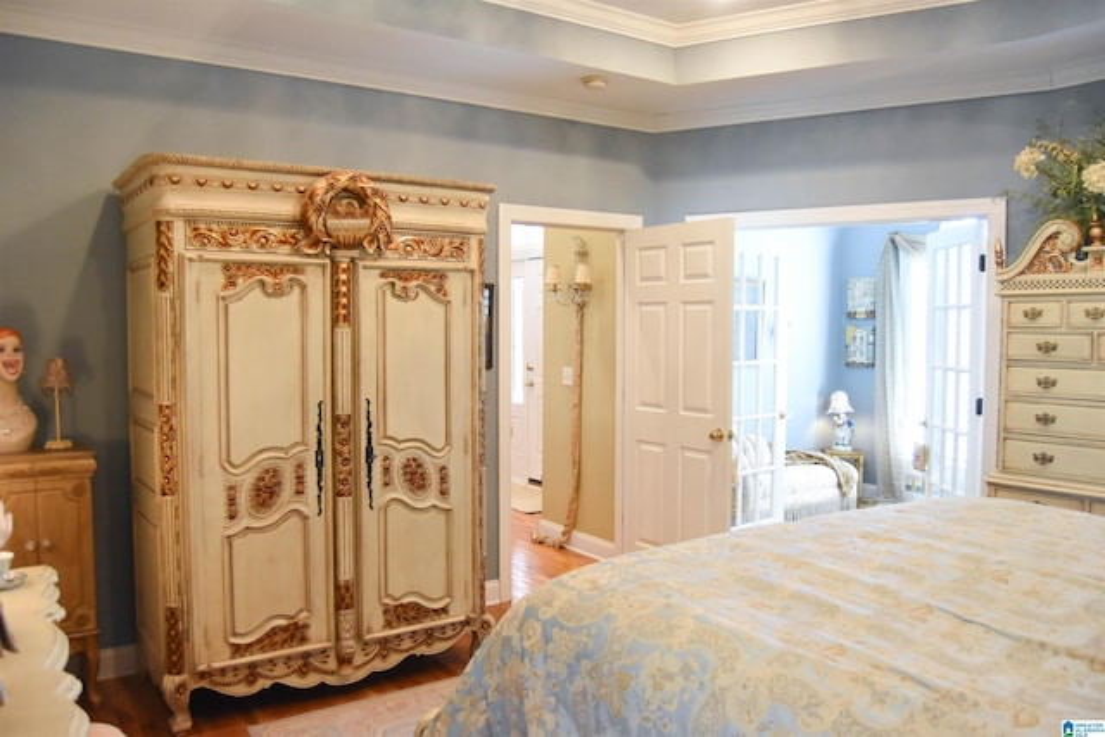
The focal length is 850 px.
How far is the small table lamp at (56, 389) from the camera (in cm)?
319.9
